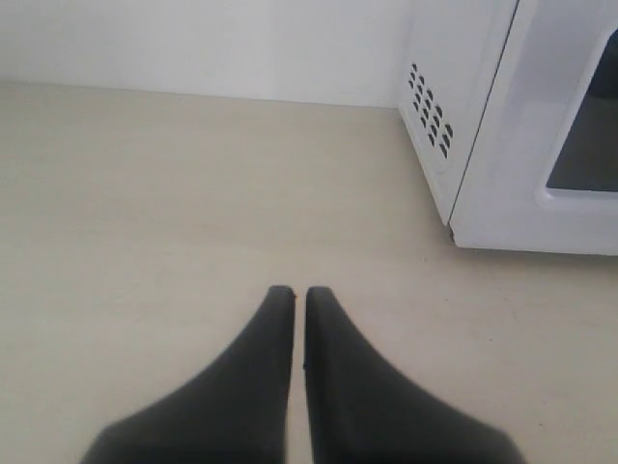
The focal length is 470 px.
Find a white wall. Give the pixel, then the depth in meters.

(213,39), 0.597m

